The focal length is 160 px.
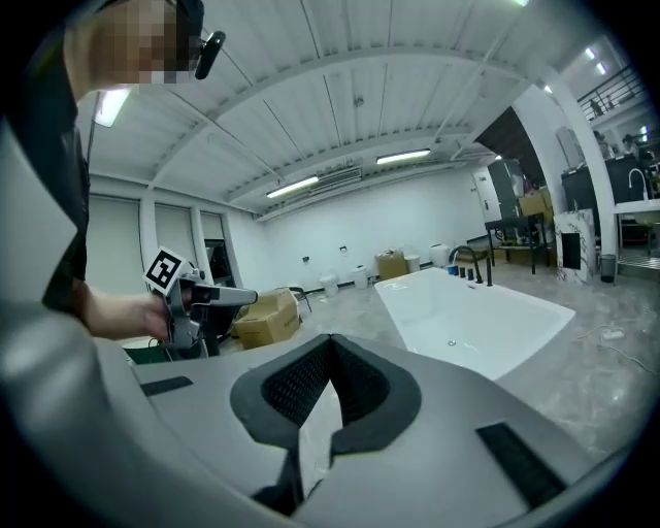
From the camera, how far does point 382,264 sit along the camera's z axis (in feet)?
11.62

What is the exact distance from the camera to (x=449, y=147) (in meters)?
2.87

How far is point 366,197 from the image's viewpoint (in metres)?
4.13

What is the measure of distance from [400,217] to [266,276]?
13.539 ft

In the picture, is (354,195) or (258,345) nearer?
(258,345)

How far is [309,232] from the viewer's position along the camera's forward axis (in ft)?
14.77

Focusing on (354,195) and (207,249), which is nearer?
(207,249)

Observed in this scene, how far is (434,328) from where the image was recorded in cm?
126.2

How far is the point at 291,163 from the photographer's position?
2.76 metres

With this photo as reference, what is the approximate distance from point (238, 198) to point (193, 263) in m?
1.67

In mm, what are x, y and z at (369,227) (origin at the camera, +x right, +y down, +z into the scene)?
(1058, -870, 4185)

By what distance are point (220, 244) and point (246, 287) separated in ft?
3.90

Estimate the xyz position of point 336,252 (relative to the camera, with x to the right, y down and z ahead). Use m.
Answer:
(0.154, -0.194, 4.406)

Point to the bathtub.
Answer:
(474,308)

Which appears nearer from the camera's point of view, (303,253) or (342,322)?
(342,322)

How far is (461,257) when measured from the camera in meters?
3.33

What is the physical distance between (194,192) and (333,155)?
272.4cm

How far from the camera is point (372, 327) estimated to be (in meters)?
1.85
